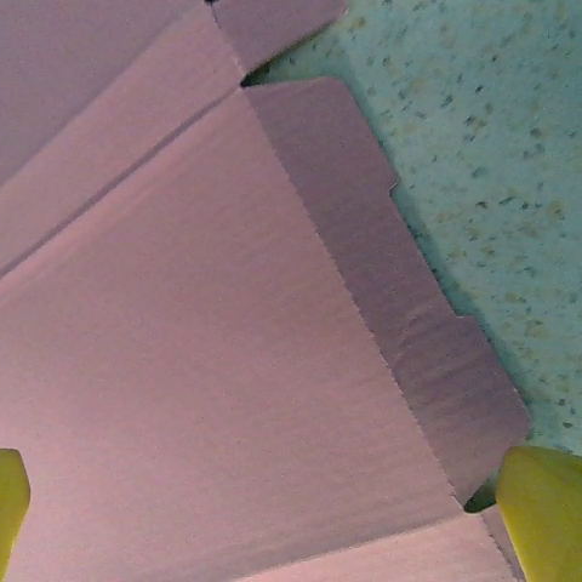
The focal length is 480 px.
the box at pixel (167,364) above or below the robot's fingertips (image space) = Above.
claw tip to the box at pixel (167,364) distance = 7.6cm.
